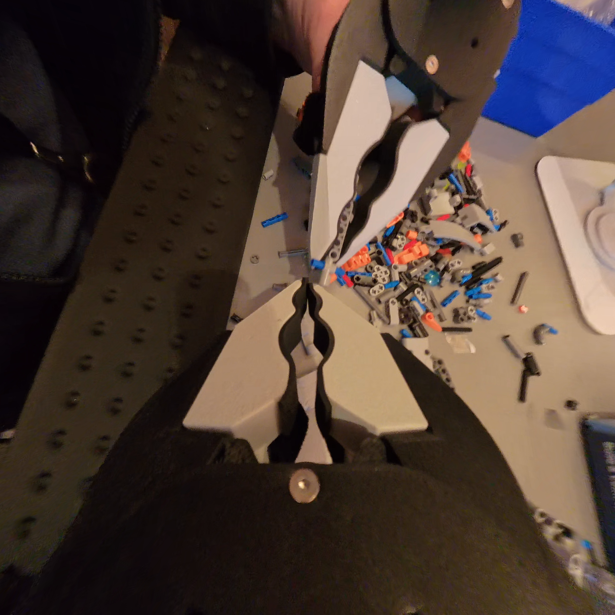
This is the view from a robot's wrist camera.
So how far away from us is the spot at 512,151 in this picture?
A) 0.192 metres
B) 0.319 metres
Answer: B) 0.319 metres
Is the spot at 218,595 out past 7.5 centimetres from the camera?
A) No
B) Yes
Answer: A) No
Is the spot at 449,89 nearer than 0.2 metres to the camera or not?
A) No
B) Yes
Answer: B) Yes
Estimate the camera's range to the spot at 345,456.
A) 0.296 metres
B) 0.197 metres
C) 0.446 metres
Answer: B) 0.197 metres
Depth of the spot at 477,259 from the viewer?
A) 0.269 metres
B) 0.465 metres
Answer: A) 0.269 metres
